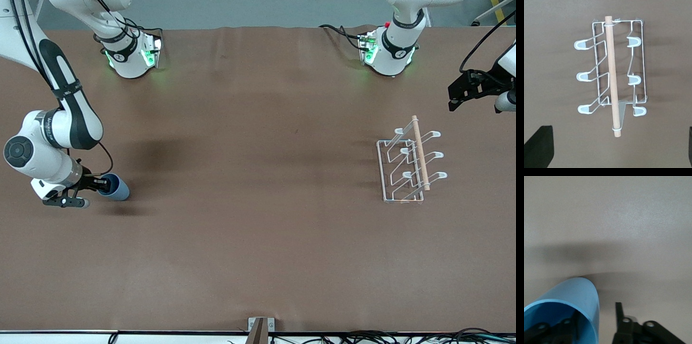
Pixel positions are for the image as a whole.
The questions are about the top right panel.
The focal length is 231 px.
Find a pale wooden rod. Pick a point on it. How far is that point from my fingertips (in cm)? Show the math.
Where the fingertips would meet: at (621, 140), depth ≈ 16.4 cm
Pale wooden rod: at (613, 80), depth ≈ 45.7 cm
Forward = object depth − fingertip depth = 45.7 − 16.4 = 29.3 cm
Right of the fingertips ≈ -3.4 cm
Down from the fingertips ≈ -0.9 cm
Straight-line distance = √(forward² + right² + down²) = √(29.3² + (-3.4)² + (-0.9)²) = 29.5 cm
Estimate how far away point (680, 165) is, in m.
0.678
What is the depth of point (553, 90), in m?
0.650
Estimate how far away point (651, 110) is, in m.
0.653
